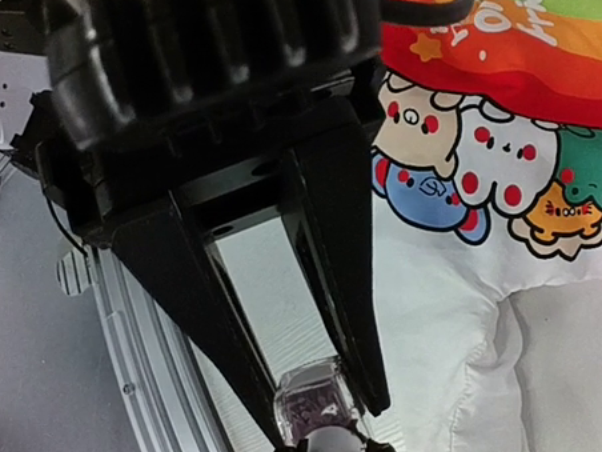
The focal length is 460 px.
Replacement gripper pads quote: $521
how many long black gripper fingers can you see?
two
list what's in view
A black gripper, a small clear object with a white part at its tips, white fabric printed with cartoon animals, and a metal rail on the left.
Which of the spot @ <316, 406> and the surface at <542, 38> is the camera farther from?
the surface at <542, 38>
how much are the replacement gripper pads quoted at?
They're quoted at $521.
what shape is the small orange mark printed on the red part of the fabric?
a star
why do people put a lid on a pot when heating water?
The lid keeps heat in, so the water boils faster.
